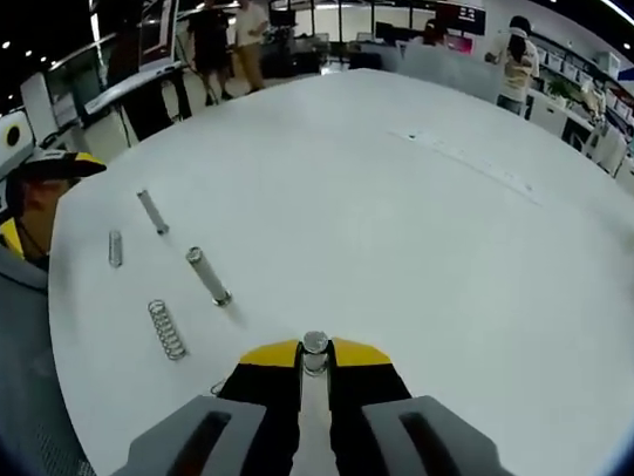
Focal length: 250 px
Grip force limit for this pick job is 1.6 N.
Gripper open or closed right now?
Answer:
It's closed on a small metal part.
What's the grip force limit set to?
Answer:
1.6 N
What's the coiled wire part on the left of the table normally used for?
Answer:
It's a spring, used to push back or store energy when compressed.
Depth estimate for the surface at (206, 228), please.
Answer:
24.1 centimeters.
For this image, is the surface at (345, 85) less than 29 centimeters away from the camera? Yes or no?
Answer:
No.
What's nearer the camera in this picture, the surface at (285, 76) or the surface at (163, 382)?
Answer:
The surface at (163, 382).
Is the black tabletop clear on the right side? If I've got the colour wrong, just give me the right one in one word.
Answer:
White
